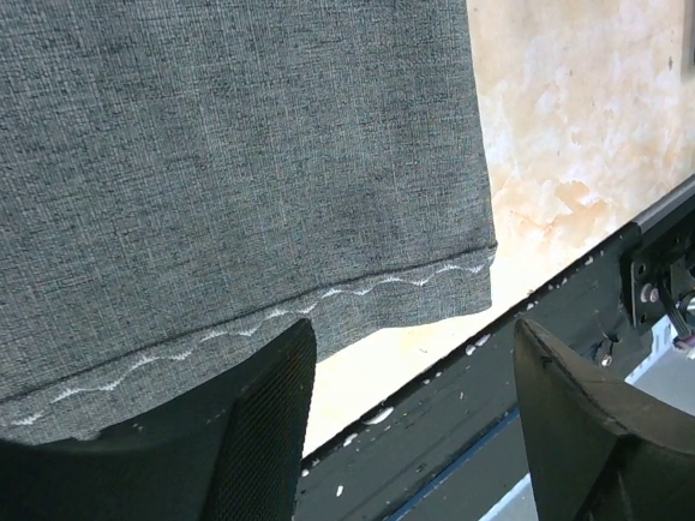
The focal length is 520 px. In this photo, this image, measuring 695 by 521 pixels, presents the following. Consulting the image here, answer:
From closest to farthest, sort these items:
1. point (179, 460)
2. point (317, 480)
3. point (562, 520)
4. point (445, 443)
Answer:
point (179, 460)
point (562, 520)
point (317, 480)
point (445, 443)

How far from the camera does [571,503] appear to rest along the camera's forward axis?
0.293ft

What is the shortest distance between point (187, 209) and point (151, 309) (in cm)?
3.5

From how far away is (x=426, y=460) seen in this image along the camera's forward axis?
10.66 inches

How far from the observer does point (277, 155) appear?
0.611ft

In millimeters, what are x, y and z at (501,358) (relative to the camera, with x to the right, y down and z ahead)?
(86, 54, 280)

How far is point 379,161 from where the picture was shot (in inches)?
8.02

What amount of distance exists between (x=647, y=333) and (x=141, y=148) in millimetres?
346

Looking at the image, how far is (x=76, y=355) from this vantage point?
17.4cm

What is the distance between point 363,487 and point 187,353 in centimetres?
11.8

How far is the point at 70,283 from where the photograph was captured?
0.167 m

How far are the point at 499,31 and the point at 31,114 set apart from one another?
0.176m

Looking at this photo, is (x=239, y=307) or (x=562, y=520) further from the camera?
(x=239, y=307)

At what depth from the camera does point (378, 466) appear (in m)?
0.255

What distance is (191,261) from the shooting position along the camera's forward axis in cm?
18.2

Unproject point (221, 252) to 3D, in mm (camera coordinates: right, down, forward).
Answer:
(-43, -3, 186)

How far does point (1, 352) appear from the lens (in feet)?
0.536

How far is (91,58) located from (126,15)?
16mm

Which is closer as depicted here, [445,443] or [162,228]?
[162,228]

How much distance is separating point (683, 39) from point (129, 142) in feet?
1.008

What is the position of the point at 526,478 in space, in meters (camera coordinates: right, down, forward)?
(0.116, 0.141, 0.321)

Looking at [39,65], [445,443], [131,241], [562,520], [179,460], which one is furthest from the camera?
[445,443]

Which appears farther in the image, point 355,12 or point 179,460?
point 355,12
